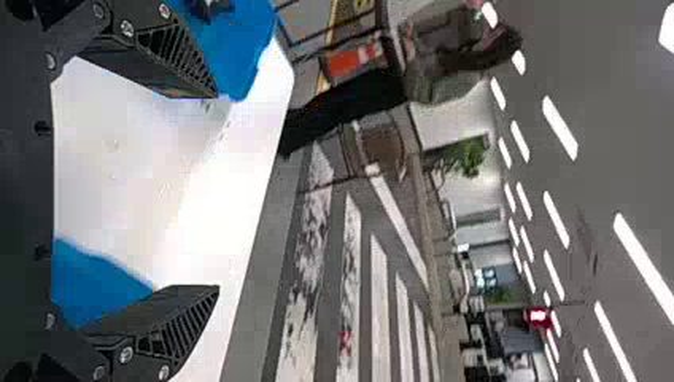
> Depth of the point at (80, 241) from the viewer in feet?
Around 1 foot.
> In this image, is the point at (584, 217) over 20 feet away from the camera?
No.
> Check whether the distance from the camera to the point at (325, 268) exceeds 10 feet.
No.
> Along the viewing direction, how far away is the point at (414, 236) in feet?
Around 19 feet.
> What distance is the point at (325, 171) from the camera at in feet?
Around 10 feet.
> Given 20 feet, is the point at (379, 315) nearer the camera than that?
Yes.
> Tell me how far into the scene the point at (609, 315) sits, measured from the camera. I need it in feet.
Around 14 feet.
